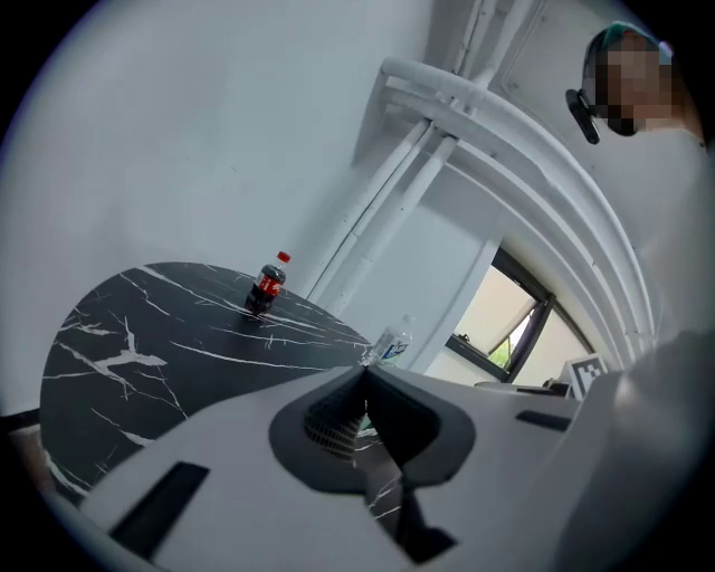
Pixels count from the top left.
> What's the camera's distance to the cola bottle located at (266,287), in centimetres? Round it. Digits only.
35
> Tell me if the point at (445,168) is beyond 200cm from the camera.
No
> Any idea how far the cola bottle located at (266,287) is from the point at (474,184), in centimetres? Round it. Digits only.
135
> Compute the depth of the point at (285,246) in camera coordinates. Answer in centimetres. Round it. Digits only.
92
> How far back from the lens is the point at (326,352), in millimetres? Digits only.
417
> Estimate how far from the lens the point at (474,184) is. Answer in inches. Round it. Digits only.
37
